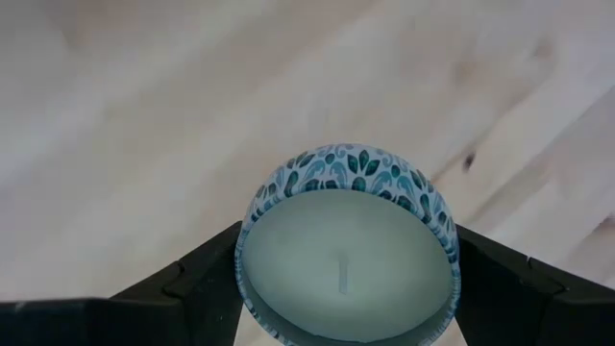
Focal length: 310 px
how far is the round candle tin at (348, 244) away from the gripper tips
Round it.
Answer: I'd put it at 2 cm.
